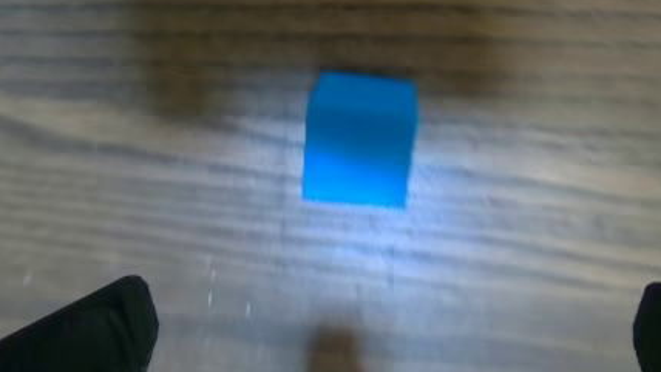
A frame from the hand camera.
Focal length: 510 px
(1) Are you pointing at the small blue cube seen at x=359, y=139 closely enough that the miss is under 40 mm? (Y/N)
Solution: Y
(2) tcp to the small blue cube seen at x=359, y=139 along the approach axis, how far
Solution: About 3.8 cm, forward only.
